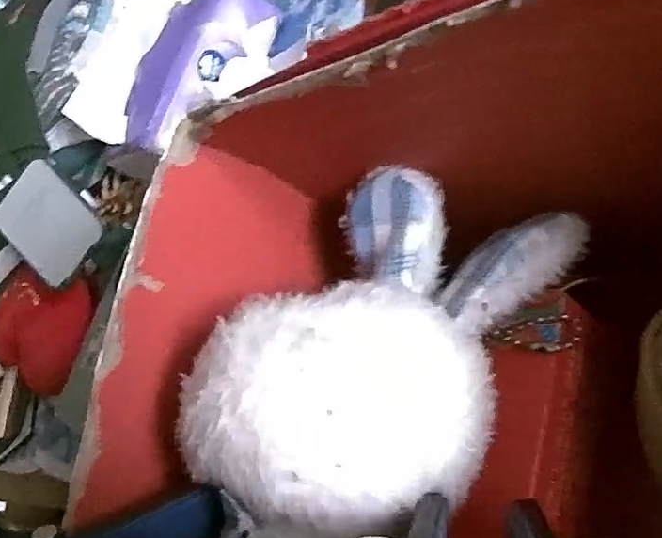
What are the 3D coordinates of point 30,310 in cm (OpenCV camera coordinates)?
(-24.5, 2.8, 52.6)

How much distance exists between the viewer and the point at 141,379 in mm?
183

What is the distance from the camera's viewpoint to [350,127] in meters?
0.175

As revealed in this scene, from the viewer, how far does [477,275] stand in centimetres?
18.3

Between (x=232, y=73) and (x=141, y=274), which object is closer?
(x=141, y=274)

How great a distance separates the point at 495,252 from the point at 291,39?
34.7cm

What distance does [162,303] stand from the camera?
0.620 ft

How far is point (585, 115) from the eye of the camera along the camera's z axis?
0.141m

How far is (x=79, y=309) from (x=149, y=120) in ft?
0.514

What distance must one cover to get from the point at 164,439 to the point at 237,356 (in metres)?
0.048

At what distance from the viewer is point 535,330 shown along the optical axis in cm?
17.9

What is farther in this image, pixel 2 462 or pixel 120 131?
pixel 2 462

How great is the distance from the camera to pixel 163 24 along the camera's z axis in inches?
20.20

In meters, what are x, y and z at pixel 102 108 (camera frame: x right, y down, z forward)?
(-0.172, -0.119, 0.486)

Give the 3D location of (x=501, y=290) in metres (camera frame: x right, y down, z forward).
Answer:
(0.044, 0.005, 0.177)

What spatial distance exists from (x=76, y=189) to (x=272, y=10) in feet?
0.639

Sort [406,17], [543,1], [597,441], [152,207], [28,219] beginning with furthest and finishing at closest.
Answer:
[28,219] > [152,207] > [597,441] > [406,17] > [543,1]

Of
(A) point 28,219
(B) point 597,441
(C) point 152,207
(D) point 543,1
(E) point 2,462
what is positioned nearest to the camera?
(D) point 543,1

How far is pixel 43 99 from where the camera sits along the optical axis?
19.68 inches

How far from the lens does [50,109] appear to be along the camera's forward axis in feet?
1.629

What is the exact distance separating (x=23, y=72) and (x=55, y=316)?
0.632 feet
